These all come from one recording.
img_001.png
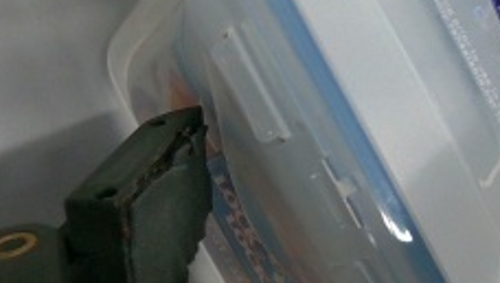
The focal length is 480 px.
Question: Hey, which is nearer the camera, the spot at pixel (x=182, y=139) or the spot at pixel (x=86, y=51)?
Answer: The spot at pixel (x=182, y=139)

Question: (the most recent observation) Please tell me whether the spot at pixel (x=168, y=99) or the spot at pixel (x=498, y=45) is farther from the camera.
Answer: The spot at pixel (x=498, y=45)

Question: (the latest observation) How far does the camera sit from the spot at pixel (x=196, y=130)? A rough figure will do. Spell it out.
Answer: Eighty-five millimetres

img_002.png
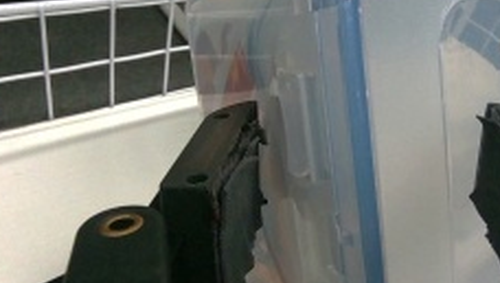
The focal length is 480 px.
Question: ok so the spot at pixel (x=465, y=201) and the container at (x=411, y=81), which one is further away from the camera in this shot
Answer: The spot at pixel (x=465, y=201)

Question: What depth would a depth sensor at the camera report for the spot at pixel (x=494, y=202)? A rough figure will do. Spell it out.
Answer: Eighty-seven millimetres

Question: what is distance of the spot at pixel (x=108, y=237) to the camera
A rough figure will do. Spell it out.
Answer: Sixty-nine millimetres

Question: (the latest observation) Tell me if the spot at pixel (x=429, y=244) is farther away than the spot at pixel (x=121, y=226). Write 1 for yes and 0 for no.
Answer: 1

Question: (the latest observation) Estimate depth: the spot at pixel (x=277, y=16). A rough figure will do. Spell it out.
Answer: Ninety-eight millimetres

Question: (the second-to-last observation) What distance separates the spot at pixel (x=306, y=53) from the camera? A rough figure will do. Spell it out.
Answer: Eighty millimetres

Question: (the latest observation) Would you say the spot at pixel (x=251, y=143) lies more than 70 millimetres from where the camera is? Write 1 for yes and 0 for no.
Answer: 1

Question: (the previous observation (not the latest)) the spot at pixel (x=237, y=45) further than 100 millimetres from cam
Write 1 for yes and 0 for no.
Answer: 0

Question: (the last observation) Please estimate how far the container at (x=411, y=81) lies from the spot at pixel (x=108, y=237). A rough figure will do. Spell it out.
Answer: Sixty-five millimetres

